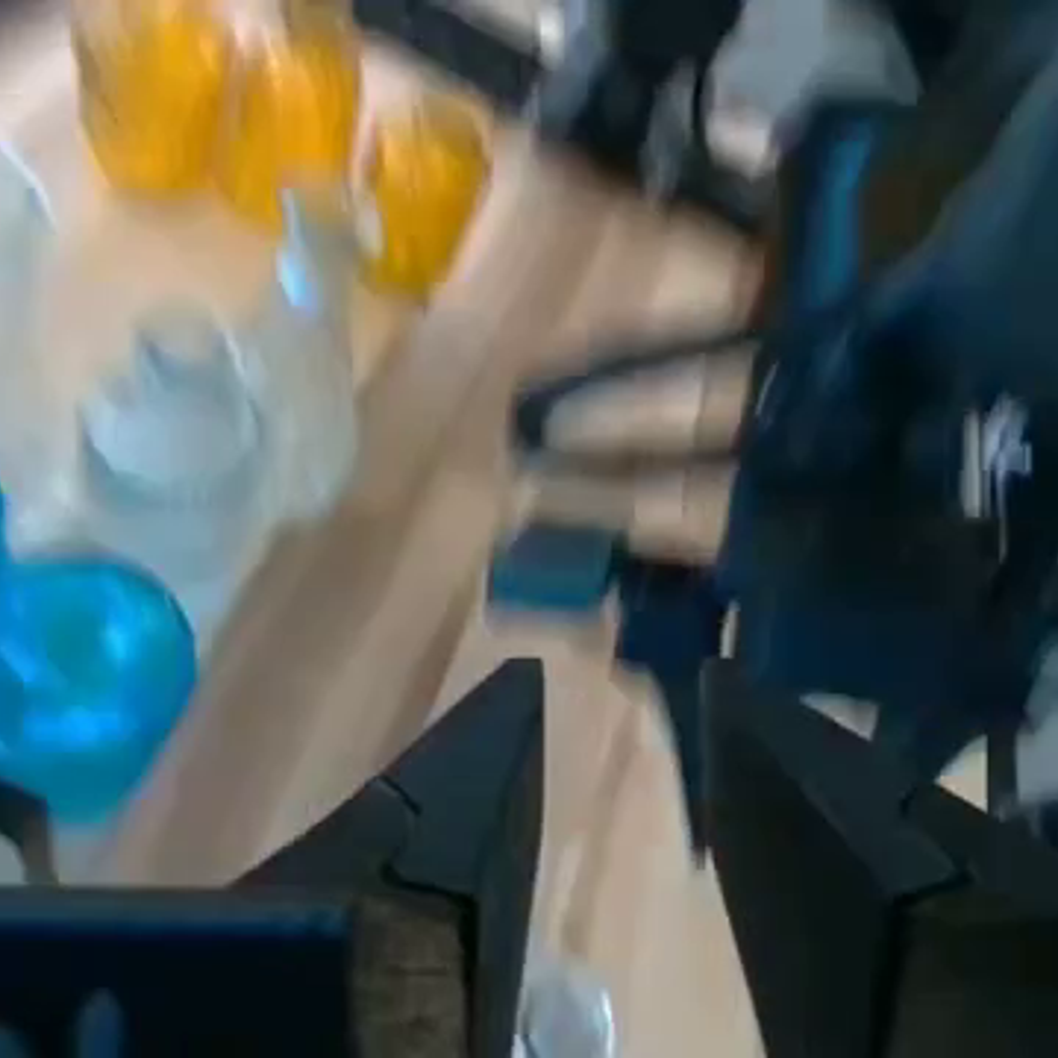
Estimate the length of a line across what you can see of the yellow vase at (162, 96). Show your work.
Physical size: about 6.3 cm
Edges: (83, 96), (224, 96)
Size in pixels = 224 - 83 = 141 px
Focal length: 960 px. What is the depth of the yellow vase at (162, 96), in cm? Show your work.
Depth = focal length * physical size / size in pixels = 960 * 6.3 / 141 = 42.9 cm
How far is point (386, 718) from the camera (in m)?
0.429
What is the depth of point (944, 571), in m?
0.205
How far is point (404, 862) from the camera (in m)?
0.062
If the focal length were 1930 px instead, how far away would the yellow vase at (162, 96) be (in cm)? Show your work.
Depth = focal length * physical size / size in pixels = 1930 * 6.3 / 141 = 86.2 cm
